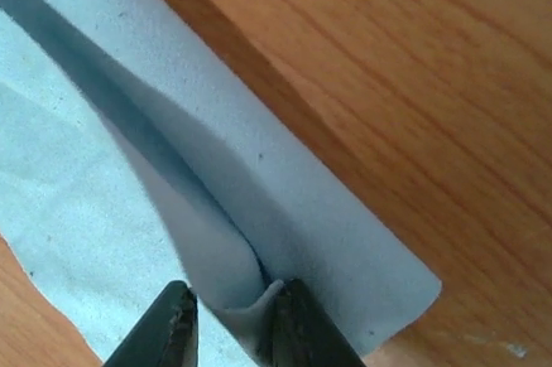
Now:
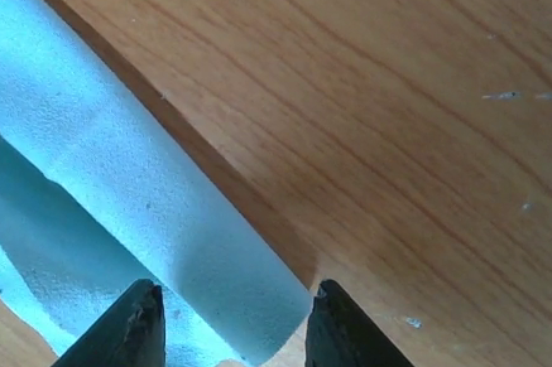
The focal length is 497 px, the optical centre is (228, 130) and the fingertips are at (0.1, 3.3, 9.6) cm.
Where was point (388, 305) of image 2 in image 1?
[485, 327]
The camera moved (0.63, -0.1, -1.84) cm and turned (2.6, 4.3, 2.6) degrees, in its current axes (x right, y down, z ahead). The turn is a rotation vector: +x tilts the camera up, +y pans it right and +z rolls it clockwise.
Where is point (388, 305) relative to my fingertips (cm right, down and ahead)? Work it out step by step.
Match in image 1: (485, 327)
Lens distortion: small
Corrected for the turn = (485, 327) rotated by (-2.6, -4.3, -2.6) degrees = (452, 335)
Shift in x = 452 − 388 = 64 px
Pixels from centre = 452 − 228 = 224 px
Depth = (focal length × move right − pixels from centre × move ahead) ÷ shift = (497 × 0.63 − 224 × (-1.84)) ÷ 64 = (313.11 − (-412.16)) ÷ 64 = 725.27 ÷ 64 = 11.3 cm
Right of the camera = (x − centre x) × depth ÷ focal length = (388 − 228) × 11.3 ÷ 497 = 3.6 cm
Down from the camera = (y − centre y) × depth ÷ focal length = (305 − 130) × 11.3 ÷ 497 = 4.0 cm
From the fingertips = (right, down, depth) − fingertips = (3.6, 4.0, 11.3) − (0.1, 3.3, 9.6) = (3.5, 0.7, 1.7) cm
Between the fingers? maybe
